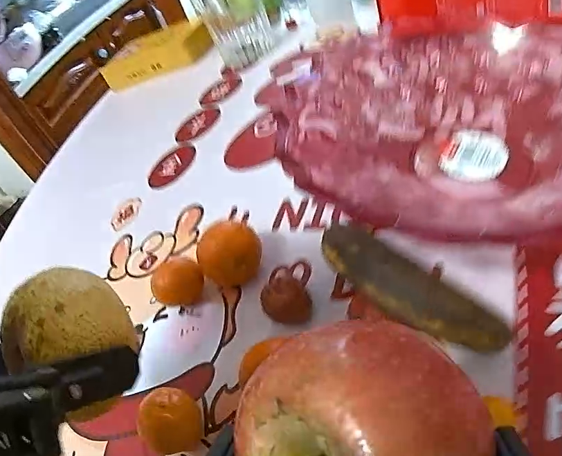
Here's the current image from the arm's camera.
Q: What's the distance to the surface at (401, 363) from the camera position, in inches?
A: about 3.5in
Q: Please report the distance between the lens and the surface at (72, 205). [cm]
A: about 47.7cm
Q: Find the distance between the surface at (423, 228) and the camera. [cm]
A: about 19.3cm
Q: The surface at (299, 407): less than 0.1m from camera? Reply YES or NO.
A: YES
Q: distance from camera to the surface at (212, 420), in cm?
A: about 24.0cm
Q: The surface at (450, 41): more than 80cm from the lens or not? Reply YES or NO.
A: NO
